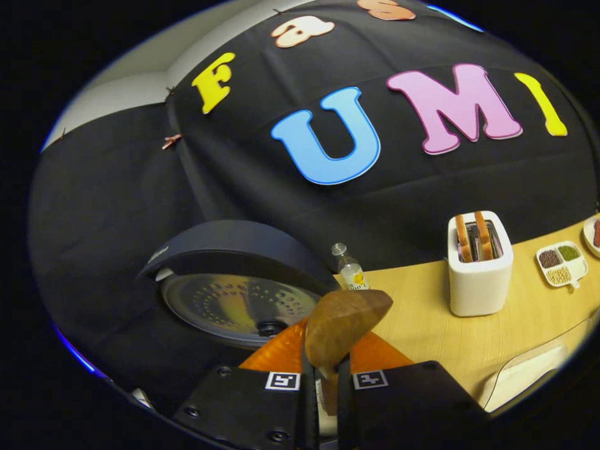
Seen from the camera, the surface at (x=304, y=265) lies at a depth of 0.15 metres.
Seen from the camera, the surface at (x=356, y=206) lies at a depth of 0.61 metres.
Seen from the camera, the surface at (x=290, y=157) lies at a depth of 0.61 metres.
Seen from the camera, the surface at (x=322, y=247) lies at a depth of 0.68 metres.
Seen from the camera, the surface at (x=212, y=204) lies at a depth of 0.81 metres.
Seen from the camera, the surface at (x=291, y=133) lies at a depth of 0.58 metres.
